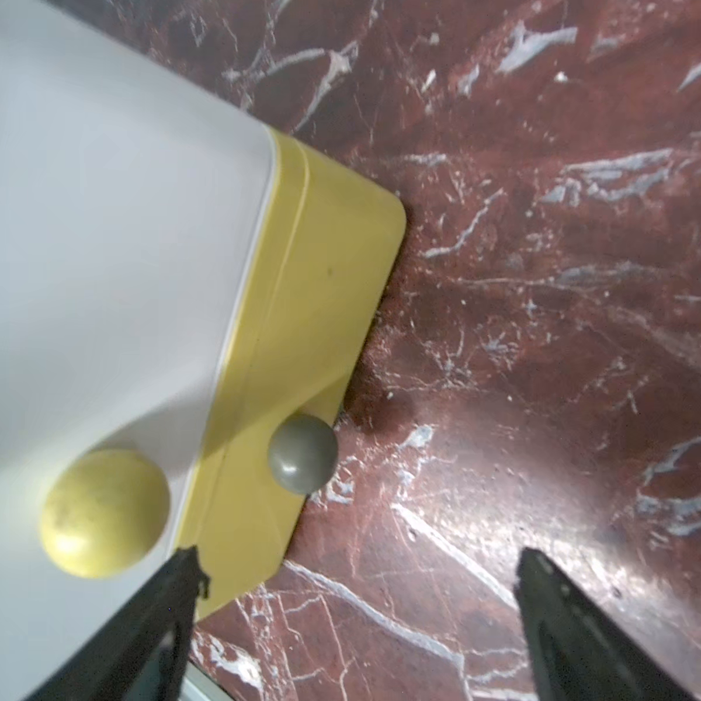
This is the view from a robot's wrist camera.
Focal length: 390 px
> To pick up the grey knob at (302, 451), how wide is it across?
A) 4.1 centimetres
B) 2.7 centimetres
B
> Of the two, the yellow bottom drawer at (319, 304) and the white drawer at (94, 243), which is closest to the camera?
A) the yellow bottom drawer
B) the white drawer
B
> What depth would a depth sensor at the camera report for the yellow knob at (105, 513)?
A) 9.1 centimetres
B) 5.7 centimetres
A
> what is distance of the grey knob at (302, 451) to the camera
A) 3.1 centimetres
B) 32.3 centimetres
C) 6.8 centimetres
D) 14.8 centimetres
D
